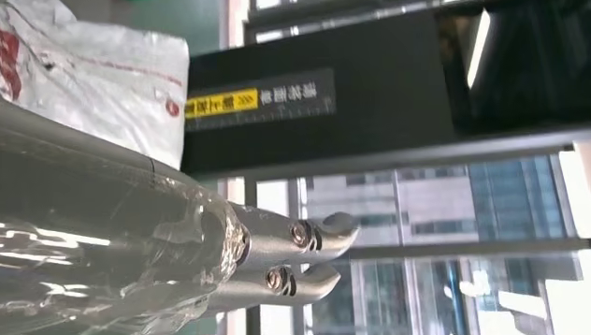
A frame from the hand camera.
Question: So how far away from us is the spot at pixel (324, 61) in this picture?
Answer: Looks like 0.438m.

Question: Checking: how far is the spot at pixel (528, 117) from my camera right now?
Answer: That's 0.376m.

Question: what depth is the spot at pixel (203, 81) at
Answer: Its depth is about 0.467m.

Question: the depth at the spot at pixel (417, 52)?
Answer: 0.417m.

